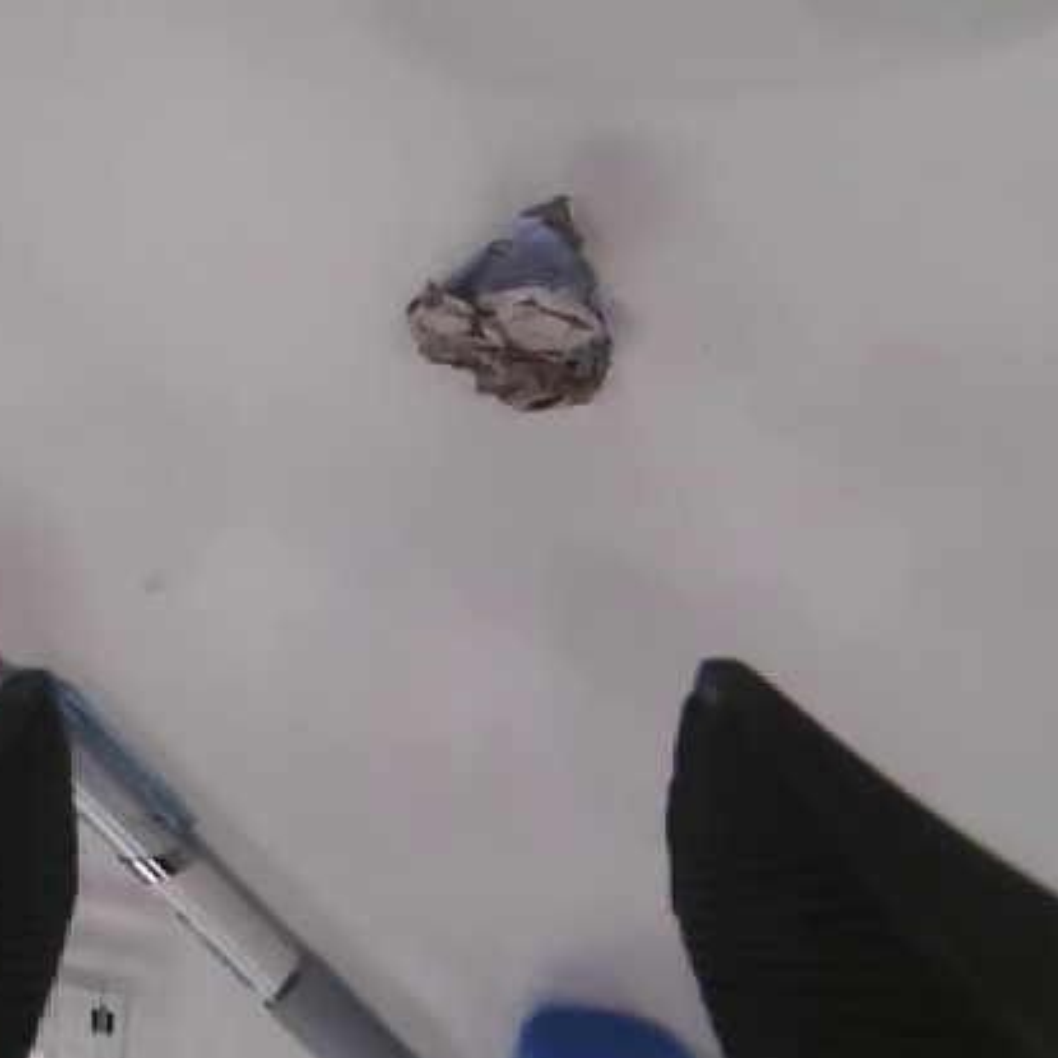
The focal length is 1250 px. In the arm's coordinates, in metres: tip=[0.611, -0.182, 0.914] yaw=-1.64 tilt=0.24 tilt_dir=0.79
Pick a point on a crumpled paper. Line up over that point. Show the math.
Crumpled paper: pixel (516, 317)
Going straight down, the gripper lands at: (471, 403)
Offset right in the image ≈ 0.009 m
Offset up in the image ≈ 0.021 m
Image right, in the arm's axes = (cos(yaw), sin(yaw)) = (cos(-1.64), sin(-1.64)) = (-0.069, -0.998)
Image up, in the arm's axes = (-sin(yaw), cos(yaw)) = (0.998, -0.069)
Move = offset right * image right + offset up * image up = 0.009 * (-0.069, -0.998) + 0.021 * (0.998, -0.069) = (0.020, -0.010) m
Goal = tip + move = (0.611, -0.182) + (0.020, -0.010) = (0.631, -0.192) m
Distance to move = sqrt(0.020^2 + (-0.010)^2) = 0.022 m
Lined up before moving (within 0.02 m)? 0.022 >= 0.02, so no
